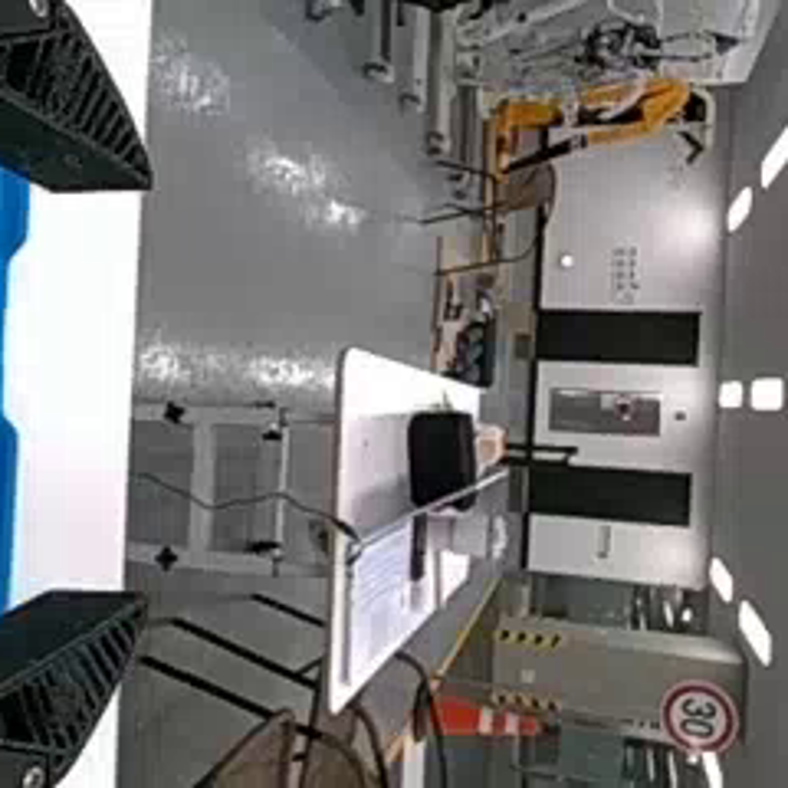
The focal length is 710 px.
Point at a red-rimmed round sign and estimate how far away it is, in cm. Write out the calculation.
Position in the image: (697, 704)
Endpoints: (664, 719), (737, 719)
Apparent size = 737 − 664 = 73 px
True size ≈ 43.2 cm
Depth = focal length × true size / apparent size = 710 × 43.2 / 73 = 420.2 cm
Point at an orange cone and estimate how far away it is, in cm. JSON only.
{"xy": [464, 717], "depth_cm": 452.6}
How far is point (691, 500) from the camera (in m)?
9.19
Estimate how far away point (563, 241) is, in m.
9.49
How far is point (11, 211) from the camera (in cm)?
32.0
